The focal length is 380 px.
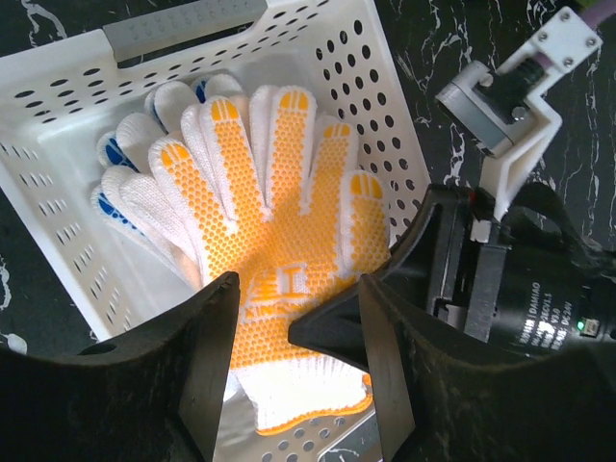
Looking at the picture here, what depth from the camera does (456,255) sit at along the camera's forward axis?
0.568 feet

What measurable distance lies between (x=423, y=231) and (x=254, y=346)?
120mm

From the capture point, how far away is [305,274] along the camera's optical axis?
21.9cm

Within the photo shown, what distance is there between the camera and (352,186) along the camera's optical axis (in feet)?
0.74

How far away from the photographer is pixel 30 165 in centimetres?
18.9

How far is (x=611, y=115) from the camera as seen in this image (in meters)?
0.47

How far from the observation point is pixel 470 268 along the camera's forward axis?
172 millimetres

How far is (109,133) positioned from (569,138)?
1.574 ft

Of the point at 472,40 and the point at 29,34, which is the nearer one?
the point at 29,34

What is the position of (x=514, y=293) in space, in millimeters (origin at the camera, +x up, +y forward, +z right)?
(-26, 166, 95)

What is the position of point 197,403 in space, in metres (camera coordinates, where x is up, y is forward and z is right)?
(-0.041, 0.091, -0.025)

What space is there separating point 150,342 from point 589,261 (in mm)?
184

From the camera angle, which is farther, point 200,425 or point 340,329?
point 340,329

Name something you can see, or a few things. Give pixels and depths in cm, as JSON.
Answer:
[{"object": "basket", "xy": [58, 125], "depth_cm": 21.8}]

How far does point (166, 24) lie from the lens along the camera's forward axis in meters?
0.17

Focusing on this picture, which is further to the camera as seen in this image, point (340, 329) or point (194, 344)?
point (340, 329)

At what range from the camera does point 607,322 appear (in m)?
0.16

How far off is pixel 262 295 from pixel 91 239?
11.2 cm
